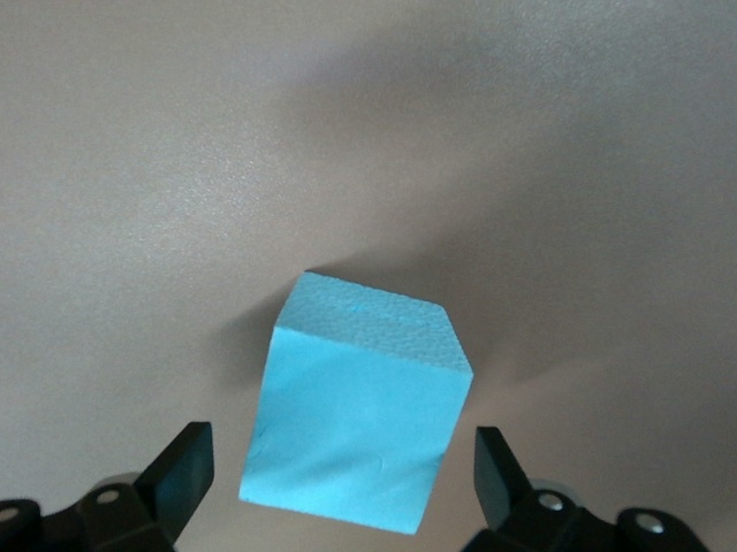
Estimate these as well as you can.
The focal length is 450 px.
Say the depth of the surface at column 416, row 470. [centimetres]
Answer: Roughly 13.7 centimetres from the viewpoint.
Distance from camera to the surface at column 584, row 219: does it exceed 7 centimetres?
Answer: yep
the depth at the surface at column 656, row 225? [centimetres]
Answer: 17.5 centimetres from the camera.
